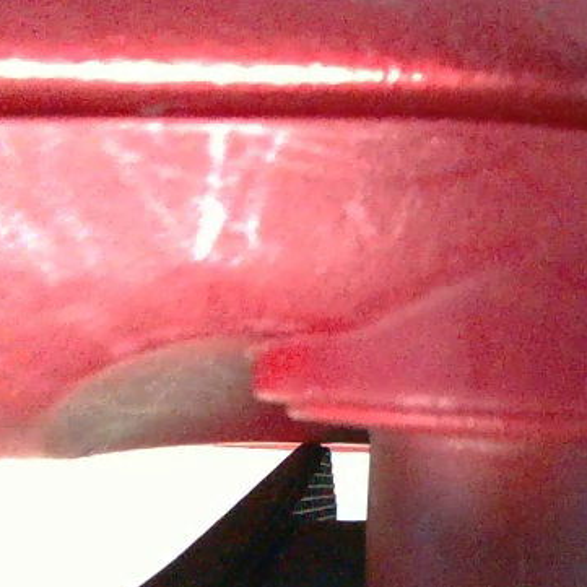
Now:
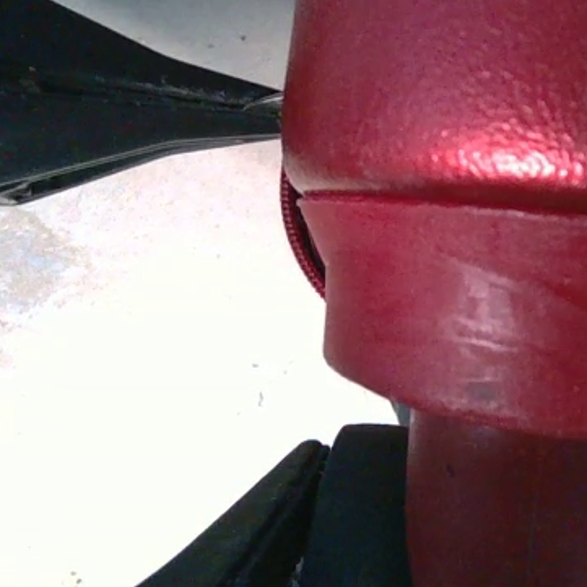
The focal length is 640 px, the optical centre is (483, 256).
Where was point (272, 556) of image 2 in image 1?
on the gripper
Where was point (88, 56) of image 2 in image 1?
out of view
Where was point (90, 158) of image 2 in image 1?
out of view
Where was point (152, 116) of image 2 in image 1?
out of view
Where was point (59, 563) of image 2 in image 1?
out of view
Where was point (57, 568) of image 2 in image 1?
out of view
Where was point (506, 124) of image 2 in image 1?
out of view
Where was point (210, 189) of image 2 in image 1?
out of view
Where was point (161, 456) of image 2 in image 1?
out of view
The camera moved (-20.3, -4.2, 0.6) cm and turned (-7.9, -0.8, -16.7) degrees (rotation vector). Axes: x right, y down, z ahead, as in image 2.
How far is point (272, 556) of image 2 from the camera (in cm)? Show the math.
In image 1: it moves with the camera, so can't triangulate
Depth by eye: about 6.5 cm
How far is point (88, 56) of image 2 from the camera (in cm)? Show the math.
In image 1: out of view, so can't triangulate
Depth by eye: about 13.4 cm
